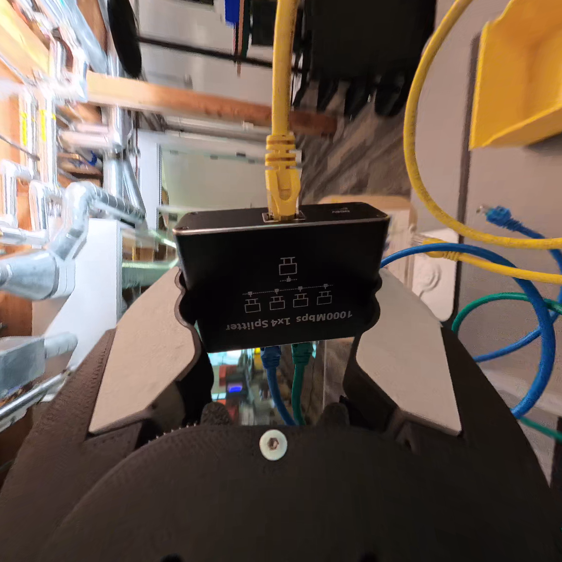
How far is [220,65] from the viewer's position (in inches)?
169.71

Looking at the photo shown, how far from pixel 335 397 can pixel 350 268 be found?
307.1 cm

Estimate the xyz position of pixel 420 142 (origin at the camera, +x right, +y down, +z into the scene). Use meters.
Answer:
(0.408, -0.405, 0.689)

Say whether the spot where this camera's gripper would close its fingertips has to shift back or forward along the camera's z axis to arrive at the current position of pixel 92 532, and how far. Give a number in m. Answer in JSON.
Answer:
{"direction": "back", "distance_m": 0.105}

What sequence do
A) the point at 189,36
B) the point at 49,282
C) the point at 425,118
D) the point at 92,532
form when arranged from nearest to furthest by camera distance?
the point at 92,532 < the point at 425,118 < the point at 49,282 < the point at 189,36

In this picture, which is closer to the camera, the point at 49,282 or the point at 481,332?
the point at 481,332

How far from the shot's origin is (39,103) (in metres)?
2.060

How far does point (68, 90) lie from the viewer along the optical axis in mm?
2093

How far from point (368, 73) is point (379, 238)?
3.432 feet

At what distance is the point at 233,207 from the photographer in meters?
4.440

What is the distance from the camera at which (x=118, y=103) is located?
8.049 feet

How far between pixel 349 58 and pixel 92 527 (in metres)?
1.174

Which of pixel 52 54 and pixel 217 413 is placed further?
pixel 52 54

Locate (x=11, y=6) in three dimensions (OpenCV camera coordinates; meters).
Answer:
(-2.113, -2.150, 1.847)

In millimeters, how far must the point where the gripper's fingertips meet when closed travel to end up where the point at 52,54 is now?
3505

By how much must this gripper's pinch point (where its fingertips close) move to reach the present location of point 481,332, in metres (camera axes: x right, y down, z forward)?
(0.429, 0.118, 0.361)

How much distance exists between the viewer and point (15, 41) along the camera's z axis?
5.955ft

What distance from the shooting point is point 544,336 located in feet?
0.484

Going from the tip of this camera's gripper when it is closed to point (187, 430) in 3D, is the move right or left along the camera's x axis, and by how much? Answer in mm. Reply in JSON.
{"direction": "left", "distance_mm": 20}

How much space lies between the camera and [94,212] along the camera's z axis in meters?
2.799

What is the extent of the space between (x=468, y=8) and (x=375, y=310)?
90.4 cm

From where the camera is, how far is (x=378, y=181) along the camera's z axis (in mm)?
2055

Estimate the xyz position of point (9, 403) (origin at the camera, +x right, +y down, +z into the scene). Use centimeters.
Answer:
(-193.1, 87.0, 167.5)

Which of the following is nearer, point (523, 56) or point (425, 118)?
point (523, 56)

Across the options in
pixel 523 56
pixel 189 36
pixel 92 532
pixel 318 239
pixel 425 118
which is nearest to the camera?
pixel 92 532

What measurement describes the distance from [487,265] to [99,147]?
3565mm

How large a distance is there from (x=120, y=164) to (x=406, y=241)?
3688 millimetres
